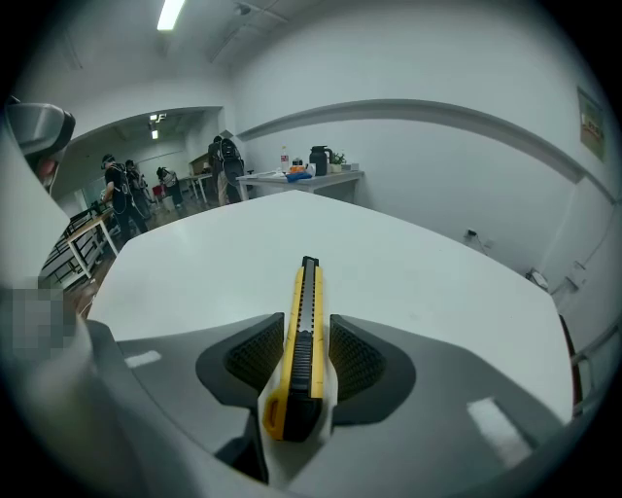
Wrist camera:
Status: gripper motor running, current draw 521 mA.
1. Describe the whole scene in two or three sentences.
A wide-angle view shows a gripper with a yellow and black box cutter between its dark jaws, above a white tabletop. Behind it is a white-walled room with another table holding a bottle, a dark jug and a small plant. Several people stand in the background on the left, near more tables.
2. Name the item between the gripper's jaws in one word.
Knife
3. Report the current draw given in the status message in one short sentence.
The current draw is 521 mA.
4. How far apart are the spot at pixel <208, 313> and the spot at pixel <395, 311> in real space, point to point? No need to be exact.
Roughly 7 inches.
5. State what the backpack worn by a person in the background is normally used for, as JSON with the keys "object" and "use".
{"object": "backpack", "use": "carrying belongings on the back"}
